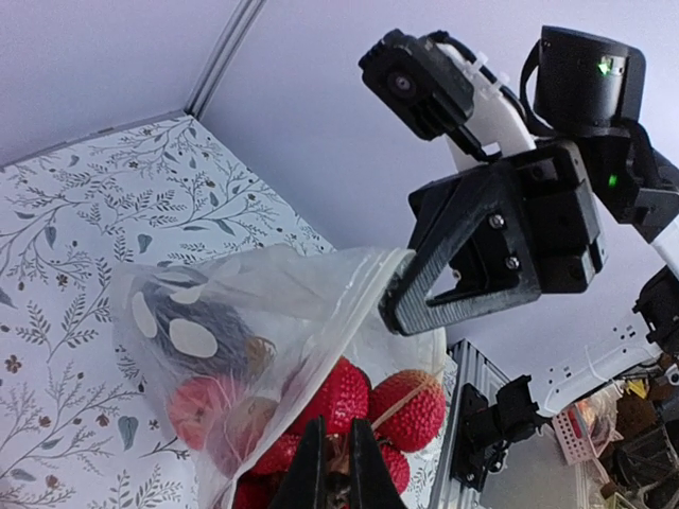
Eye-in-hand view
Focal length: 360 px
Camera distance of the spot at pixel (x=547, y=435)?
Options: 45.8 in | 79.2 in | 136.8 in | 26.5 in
26.5 in
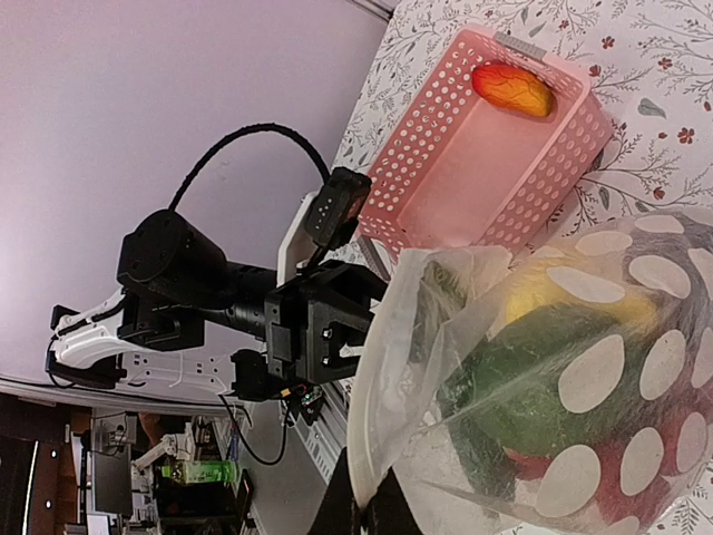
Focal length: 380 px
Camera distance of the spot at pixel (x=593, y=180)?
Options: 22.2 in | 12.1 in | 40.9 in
12.1 in
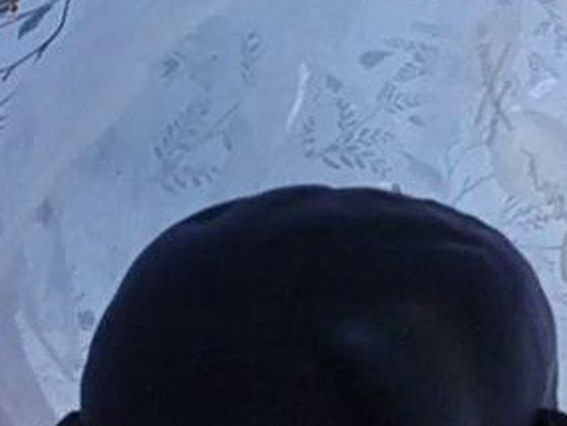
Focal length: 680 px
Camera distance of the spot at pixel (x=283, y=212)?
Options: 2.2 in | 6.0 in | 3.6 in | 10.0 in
3.6 in
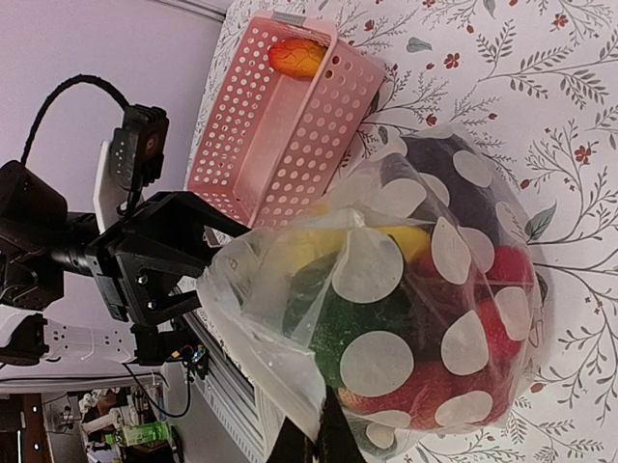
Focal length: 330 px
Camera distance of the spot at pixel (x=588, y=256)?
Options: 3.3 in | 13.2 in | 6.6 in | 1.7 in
6.6 in
